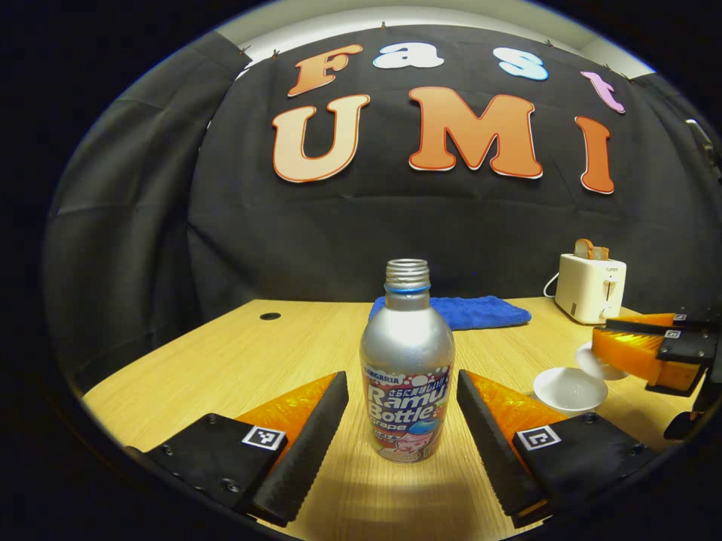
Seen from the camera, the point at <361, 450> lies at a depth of 15.9 centimeters.
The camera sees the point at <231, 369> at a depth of 29.5 centimeters.
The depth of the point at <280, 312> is 55.3 centimeters.
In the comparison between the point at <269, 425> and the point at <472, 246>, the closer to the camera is the point at <269, 425>.
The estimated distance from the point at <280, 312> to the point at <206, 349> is 22.9 centimeters.
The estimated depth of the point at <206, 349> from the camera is 34.4 centimeters.
